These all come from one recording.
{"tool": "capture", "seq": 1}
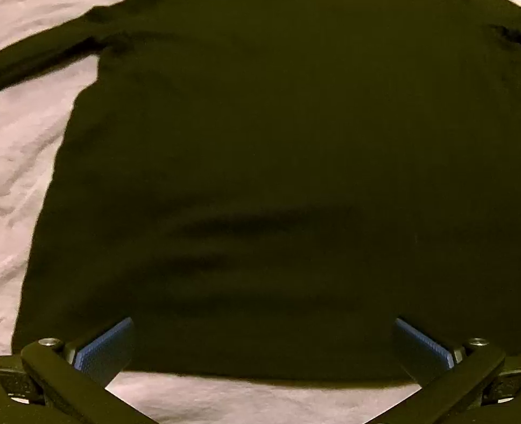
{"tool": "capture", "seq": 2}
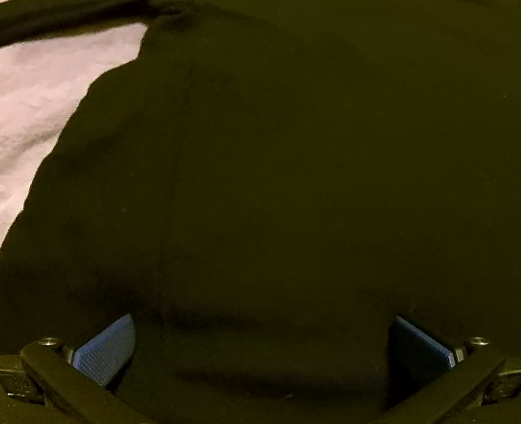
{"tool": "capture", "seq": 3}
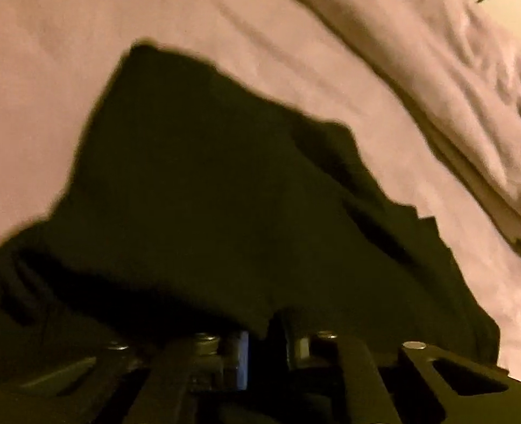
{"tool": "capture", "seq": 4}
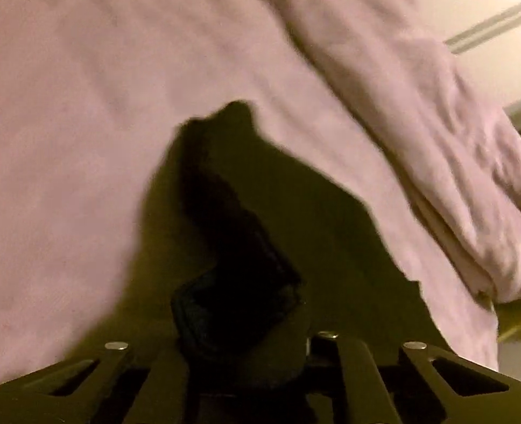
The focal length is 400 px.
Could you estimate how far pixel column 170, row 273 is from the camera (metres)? 0.193 meters.
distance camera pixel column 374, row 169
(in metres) 0.498 meters.
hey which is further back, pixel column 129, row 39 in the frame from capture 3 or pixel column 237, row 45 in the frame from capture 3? Pixel column 237, row 45 in the frame from capture 3.
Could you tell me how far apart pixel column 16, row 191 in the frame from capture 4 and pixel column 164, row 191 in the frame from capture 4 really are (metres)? 0.083 meters.
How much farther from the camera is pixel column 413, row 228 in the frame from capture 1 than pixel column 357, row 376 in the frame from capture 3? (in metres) 0.157 meters.
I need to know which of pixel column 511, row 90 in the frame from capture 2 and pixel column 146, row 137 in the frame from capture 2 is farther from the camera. Pixel column 511, row 90 in the frame from capture 2.
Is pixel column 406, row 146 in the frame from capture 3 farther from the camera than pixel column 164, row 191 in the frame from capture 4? Yes.
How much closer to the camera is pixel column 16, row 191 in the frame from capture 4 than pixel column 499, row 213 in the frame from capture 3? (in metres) 0.441 meters.
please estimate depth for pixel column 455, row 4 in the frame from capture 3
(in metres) 0.551 meters.
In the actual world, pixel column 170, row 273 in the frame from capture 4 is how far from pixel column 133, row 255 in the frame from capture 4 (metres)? 0.022 meters.
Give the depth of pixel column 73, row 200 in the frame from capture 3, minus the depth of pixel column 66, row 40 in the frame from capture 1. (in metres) -0.220 meters.
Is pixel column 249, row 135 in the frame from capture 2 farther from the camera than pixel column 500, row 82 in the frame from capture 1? No.
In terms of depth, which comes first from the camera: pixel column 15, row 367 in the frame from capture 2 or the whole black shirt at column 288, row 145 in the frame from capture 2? Pixel column 15, row 367 in the frame from capture 2.
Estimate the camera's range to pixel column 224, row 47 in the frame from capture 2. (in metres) 0.228 meters.
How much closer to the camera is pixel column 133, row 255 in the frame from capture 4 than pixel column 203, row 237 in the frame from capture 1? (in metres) 0.057 meters.
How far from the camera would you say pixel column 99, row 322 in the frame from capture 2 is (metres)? 0.135 meters.
